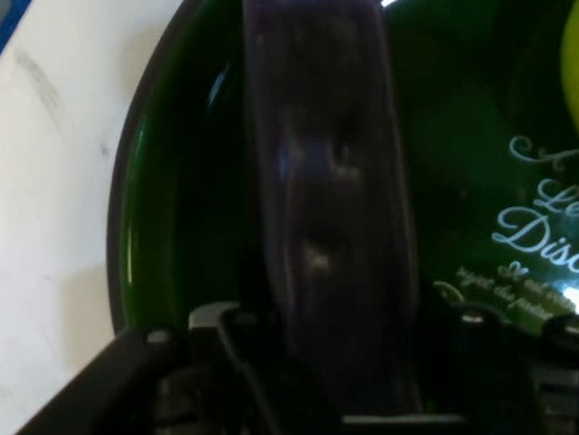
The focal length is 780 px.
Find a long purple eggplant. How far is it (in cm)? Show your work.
Location: (318, 147)
Edge pixels: (254, 138), (395, 121)
Apparent size = √((395 − 254)² + (138 − 121)²) = 142 px
Actual size ≈ 2.8 cm
Depth = focal length × actual size / apparent size = 780 × 2.8 / 142 = 15.4 cm
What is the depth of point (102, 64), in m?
0.24
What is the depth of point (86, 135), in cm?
24.0
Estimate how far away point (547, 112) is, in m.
0.21
